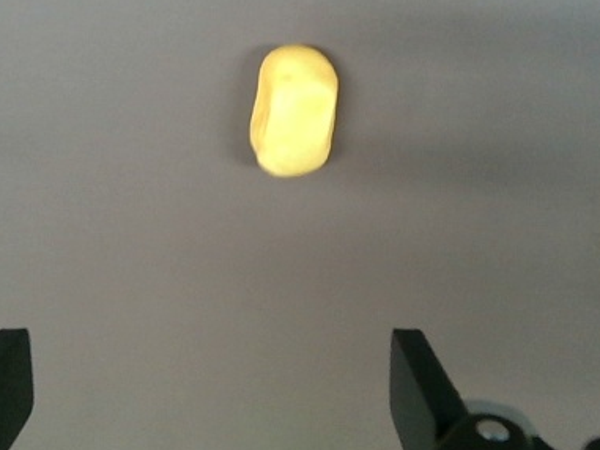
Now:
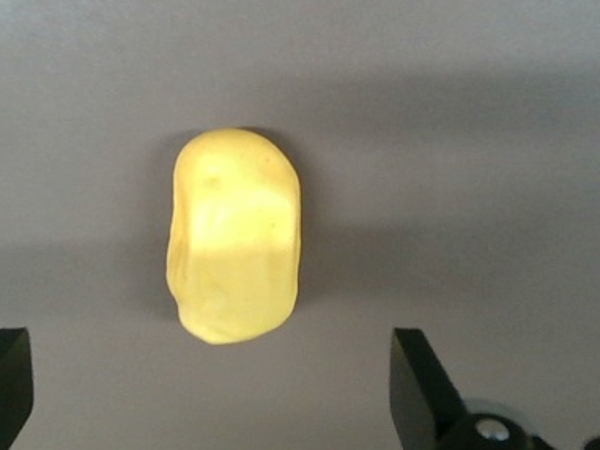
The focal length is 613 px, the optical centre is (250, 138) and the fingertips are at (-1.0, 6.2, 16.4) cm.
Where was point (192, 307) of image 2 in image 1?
[267, 151]
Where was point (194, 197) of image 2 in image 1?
[274, 86]
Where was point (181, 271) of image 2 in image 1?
[262, 129]
